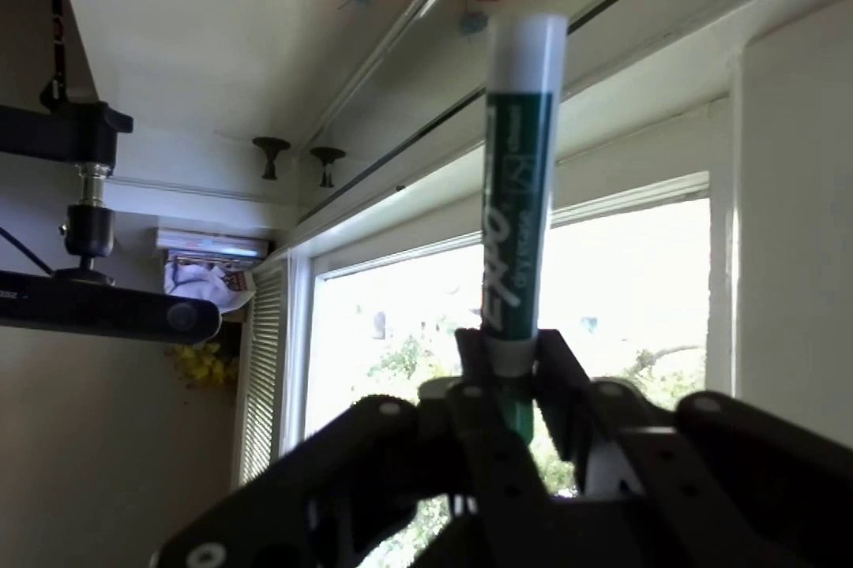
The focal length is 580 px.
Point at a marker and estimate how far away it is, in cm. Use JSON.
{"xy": [525, 36], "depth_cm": 12.4}
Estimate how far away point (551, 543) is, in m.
0.075
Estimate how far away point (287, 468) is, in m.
0.100
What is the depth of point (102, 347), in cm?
199.3
